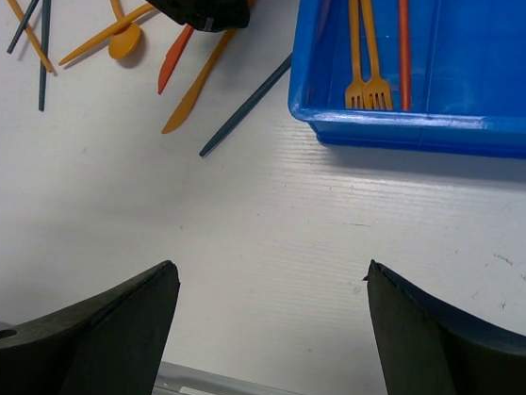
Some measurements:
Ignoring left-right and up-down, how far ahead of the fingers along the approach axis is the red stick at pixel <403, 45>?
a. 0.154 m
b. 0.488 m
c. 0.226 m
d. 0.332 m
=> c
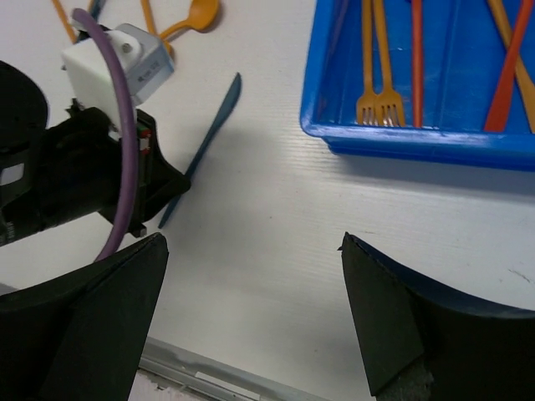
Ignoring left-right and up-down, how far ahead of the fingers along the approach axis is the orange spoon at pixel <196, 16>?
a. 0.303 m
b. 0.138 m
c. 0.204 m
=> a
